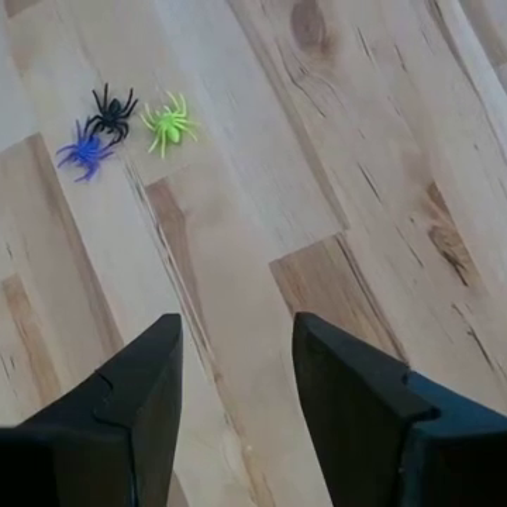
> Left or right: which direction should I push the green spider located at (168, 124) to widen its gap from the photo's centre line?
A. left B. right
A. left
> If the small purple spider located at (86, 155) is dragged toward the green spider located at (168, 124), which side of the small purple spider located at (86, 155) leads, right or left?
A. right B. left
A. right
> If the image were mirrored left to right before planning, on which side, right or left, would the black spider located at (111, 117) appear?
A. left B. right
B. right
